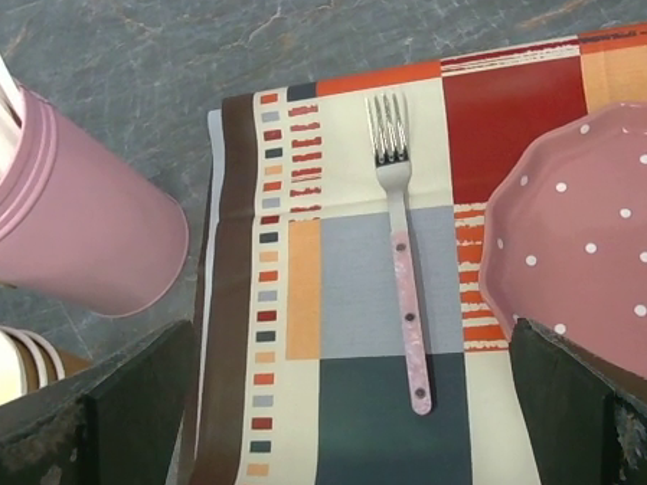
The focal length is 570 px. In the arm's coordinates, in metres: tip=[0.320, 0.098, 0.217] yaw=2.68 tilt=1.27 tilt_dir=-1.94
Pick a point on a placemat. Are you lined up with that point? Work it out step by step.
Placemat: at (301, 423)
Spot straight below the gripper: (449, 417)
Error right in the picture: about -0.091 m
Error up in the picture: about -0.001 m
Picture right, in the arm's axes = (cos(yaw), sin(yaw)) = (cos(2.68), sin(2.68)) = (-0.895, 0.445)
Picture up, in the arm's axes = (-sin(yaw), cos(yaw)) = (-0.445, -0.895)
Move = error right * picture right + error up * picture up = -0.091 * (-0.895, 0.445) + (-0.001) * (-0.445, -0.895) = (0.082, -0.040) m
New position = tip + move = (0.320, 0.098) + (0.082, -0.040) = (0.402, 0.058) m
Distance to move = sqrt(0.082^2 + (-0.040)^2) = 0.091 m
Lined up (within 0.02 m)? 0.091 >= 0.02, so no
